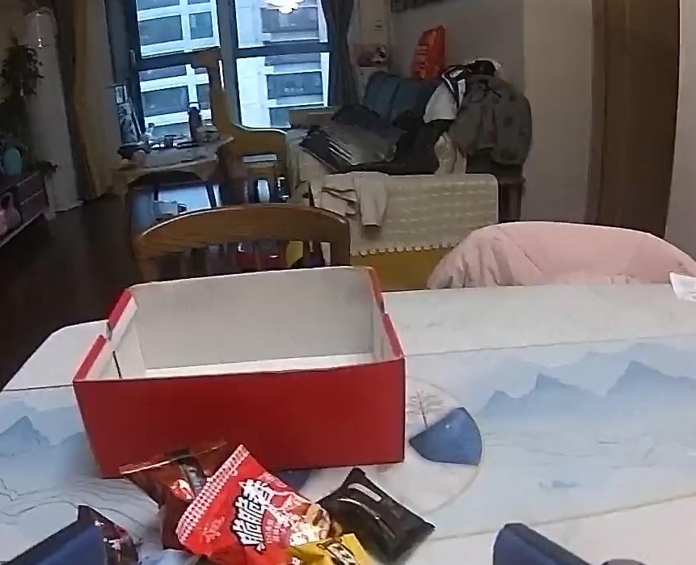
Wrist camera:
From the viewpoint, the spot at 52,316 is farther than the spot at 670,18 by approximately 0.48 m.
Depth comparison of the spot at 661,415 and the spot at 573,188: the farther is the spot at 573,188.
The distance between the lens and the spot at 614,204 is 2.49 m.
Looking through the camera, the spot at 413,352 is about 0.71 m away.
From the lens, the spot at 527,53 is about 2.19 m away.
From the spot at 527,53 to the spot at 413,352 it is 1.89 m.
